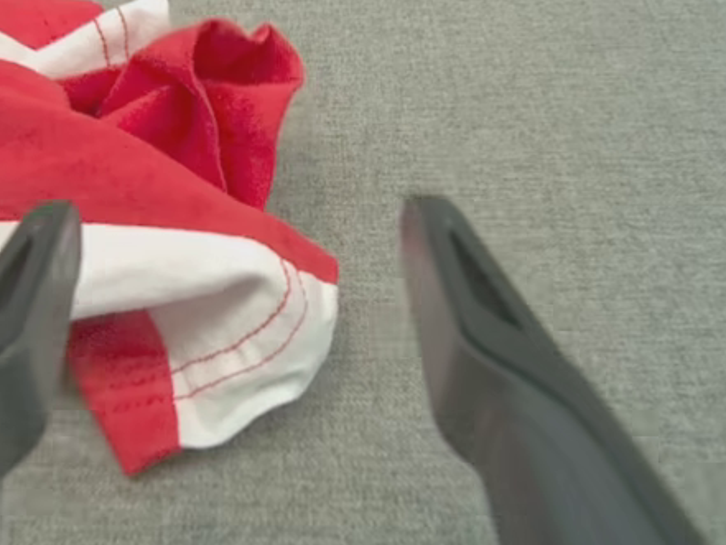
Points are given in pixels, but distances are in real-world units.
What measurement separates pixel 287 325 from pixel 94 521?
0.051m

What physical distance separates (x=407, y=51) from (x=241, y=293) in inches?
4.68

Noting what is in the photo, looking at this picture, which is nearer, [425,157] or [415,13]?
[425,157]

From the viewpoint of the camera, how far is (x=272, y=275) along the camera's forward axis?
0.487ft

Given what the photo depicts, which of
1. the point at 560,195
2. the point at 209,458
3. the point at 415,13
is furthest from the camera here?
the point at 415,13

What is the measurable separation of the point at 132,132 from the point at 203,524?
7.8 centimetres

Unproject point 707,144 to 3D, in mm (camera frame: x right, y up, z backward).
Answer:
(86, 33, -222)

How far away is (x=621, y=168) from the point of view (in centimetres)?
21.5

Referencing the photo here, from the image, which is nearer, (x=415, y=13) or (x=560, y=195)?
(x=560, y=195)

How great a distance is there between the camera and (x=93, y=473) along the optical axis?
15.6 cm

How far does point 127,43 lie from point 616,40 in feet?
0.485

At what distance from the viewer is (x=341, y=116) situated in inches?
8.72

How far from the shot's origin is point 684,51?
248mm

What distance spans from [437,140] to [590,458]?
14.9 cm

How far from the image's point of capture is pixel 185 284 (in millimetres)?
145

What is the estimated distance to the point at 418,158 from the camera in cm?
21.3

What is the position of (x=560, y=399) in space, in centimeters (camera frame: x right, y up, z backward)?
(1.8, -1.1, -8.2)

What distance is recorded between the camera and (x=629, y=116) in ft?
0.746

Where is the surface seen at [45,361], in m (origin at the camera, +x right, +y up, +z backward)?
(-0.034, -0.010, -0.086)

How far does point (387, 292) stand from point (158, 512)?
0.220 ft

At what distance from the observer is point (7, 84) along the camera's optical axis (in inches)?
5.91

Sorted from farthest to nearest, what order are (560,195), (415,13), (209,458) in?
(415,13) → (560,195) → (209,458)
